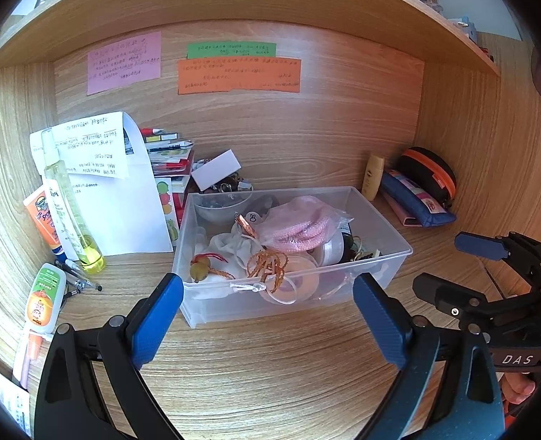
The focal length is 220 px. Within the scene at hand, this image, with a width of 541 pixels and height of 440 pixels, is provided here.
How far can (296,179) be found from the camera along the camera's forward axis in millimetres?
435

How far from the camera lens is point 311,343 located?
0.201m

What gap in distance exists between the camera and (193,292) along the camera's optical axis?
174 millimetres

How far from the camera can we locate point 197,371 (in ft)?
0.549

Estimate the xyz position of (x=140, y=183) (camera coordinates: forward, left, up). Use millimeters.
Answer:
(234, 161, 44)

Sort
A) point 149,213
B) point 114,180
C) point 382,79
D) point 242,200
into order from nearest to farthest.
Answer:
point 114,180 < point 149,213 < point 242,200 < point 382,79

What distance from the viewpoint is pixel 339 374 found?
0.554ft

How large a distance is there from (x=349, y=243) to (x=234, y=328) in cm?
18.3

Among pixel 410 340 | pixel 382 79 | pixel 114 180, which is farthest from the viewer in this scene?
pixel 382 79

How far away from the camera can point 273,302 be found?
21.0 cm

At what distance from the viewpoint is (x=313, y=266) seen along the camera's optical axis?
0.690 feet

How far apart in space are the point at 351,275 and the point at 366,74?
0.382 metres

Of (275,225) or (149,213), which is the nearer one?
(275,225)

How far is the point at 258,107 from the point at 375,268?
307mm

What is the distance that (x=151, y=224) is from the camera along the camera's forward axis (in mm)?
272

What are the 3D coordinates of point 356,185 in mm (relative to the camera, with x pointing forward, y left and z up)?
(481, -201, 80)

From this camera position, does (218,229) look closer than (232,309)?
No

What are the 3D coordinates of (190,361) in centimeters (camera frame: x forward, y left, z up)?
(17.5, 8.0, -14.3)

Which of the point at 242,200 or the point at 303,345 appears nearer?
the point at 303,345

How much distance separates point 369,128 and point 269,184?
0.248m

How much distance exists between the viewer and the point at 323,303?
239 mm

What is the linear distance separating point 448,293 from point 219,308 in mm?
193

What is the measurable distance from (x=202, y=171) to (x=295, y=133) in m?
0.188
